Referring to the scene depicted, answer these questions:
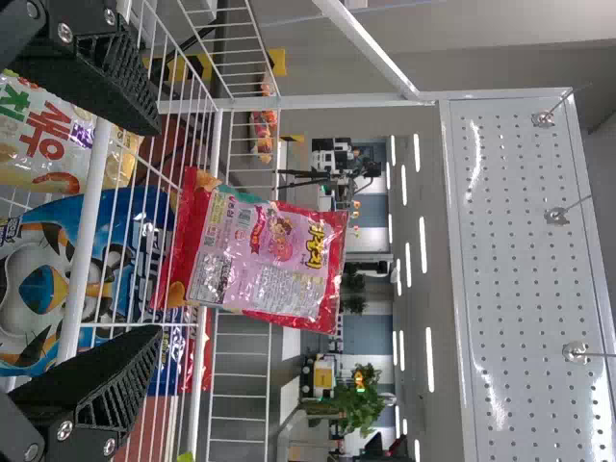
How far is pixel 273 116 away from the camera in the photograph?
157.1 centimetres

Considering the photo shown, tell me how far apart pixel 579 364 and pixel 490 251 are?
0.159 metres

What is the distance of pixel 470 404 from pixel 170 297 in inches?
14.34

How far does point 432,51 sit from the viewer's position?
1836 millimetres

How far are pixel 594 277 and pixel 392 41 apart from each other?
172.4cm

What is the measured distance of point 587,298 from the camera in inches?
17.98

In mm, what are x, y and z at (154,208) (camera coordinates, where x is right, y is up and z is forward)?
(-205, 27, 492)

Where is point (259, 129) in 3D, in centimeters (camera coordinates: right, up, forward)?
(-19.9, 37.6, 143.2)

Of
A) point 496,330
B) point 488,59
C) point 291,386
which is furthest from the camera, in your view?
point 291,386

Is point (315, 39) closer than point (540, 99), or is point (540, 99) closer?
point (540, 99)

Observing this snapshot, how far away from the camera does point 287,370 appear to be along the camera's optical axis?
550.6 cm

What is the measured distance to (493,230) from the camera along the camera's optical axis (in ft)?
1.638

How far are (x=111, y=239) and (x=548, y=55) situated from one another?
2162 mm

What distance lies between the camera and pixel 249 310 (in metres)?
0.456

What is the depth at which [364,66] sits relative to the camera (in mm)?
2014

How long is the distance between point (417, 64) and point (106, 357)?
6.923ft

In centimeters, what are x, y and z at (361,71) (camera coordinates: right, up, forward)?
(26.5, 84.9, 203.8)

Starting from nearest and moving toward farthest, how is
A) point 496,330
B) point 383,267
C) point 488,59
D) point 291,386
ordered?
point 496,330 < point 488,59 < point 383,267 < point 291,386

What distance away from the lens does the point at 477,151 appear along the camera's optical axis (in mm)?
536

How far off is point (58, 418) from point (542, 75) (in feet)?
7.872

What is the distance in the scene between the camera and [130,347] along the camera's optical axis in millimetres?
142

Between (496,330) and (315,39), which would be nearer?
(496,330)
